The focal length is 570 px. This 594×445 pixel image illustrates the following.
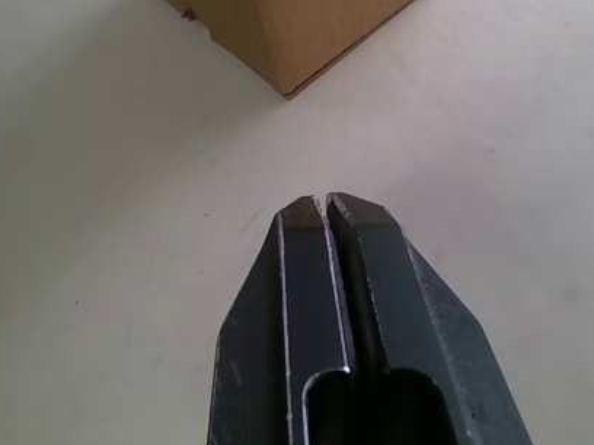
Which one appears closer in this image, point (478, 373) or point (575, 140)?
point (478, 373)

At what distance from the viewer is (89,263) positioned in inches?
6.90

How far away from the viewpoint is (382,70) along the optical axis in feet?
0.601

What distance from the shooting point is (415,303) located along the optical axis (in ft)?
0.224

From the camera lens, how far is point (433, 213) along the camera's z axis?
15.5 cm

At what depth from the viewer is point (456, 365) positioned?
6.3 cm

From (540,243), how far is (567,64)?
0.196 ft

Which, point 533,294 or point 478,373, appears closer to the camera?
point 478,373

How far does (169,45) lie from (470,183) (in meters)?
0.126

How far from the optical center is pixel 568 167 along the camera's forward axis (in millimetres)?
150

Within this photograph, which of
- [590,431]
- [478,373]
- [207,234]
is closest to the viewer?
[478,373]

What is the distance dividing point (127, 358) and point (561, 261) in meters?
0.114

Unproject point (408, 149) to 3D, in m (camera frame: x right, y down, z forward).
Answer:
(0.033, -0.022, 0.167)

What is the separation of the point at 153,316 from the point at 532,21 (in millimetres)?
146

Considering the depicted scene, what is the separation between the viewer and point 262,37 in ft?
0.555

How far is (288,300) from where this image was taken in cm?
6.9

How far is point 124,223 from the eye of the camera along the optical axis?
179mm

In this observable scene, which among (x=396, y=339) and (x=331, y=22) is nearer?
(x=396, y=339)

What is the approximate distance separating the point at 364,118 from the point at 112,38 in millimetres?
114

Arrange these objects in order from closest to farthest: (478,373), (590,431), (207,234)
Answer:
(478,373), (590,431), (207,234)

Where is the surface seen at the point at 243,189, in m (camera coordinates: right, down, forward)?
(-0.016, -0.010, 0.175)

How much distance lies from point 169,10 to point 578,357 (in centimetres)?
18.6

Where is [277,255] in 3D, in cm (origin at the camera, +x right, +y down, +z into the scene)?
(-0.3, 0.4, 7.7)
